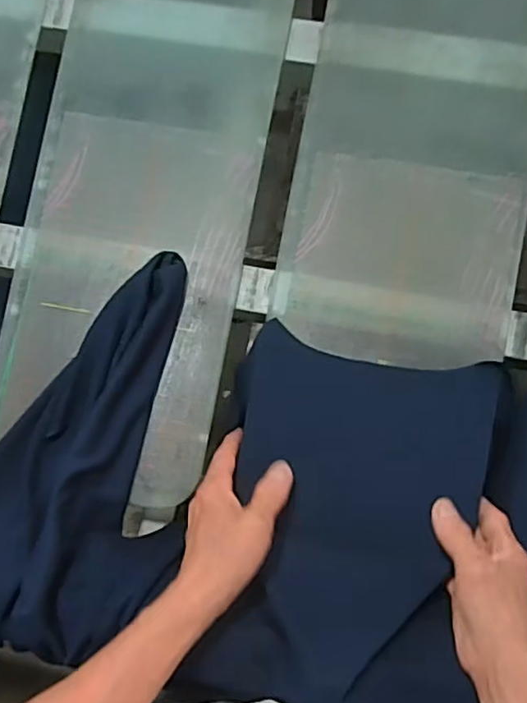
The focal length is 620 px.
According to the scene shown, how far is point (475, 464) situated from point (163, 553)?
0.270 meters

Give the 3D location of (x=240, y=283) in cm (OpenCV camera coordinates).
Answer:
(-2.3, -5.4, 54.8)

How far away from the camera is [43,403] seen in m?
0.512

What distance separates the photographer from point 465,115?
0.572 m

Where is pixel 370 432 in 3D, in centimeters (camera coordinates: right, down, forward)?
(8.5, 7.1, 50.6)

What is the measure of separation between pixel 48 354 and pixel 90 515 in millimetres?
144

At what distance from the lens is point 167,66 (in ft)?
1.925

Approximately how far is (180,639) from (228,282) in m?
0.292

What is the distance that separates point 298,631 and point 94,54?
532 millimetres

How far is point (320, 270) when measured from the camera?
543mm

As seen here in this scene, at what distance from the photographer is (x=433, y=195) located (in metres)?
0.555

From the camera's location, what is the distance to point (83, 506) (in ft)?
1.584

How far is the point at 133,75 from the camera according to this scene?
0.585m

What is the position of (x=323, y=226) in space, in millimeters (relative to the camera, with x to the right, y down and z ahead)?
(48, -102, 548)

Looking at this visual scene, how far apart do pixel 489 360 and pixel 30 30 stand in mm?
511

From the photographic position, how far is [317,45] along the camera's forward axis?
1.928ft

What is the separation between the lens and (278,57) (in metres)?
0.581

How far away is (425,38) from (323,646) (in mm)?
523
